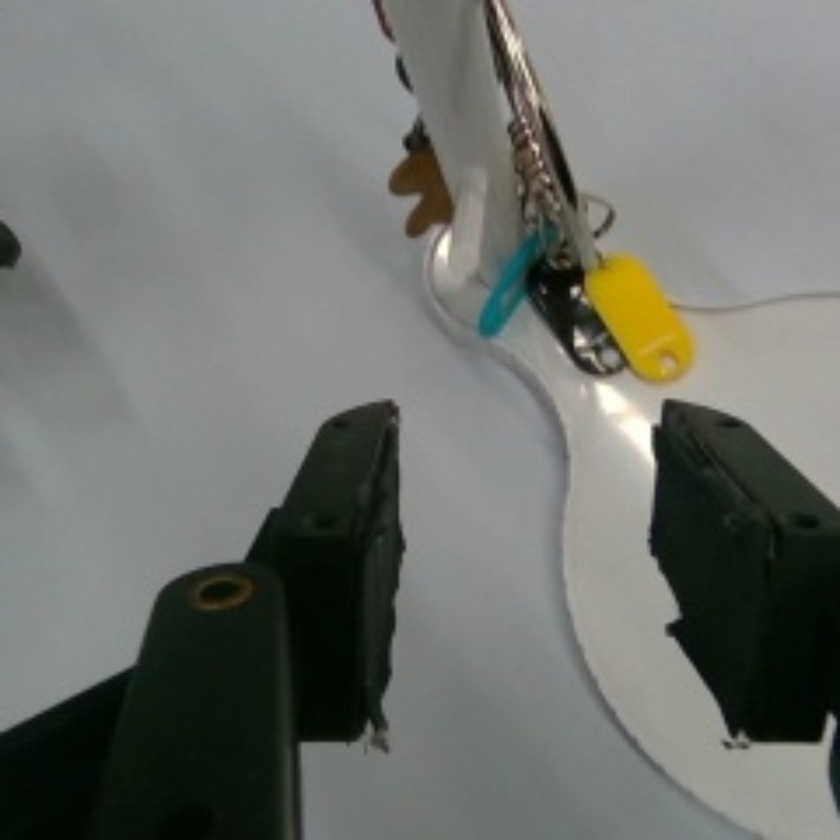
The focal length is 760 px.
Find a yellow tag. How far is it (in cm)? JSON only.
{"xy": [628, 299], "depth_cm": 25.6}
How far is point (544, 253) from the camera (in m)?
0.255
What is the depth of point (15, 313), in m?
0.321
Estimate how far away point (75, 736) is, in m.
0.061
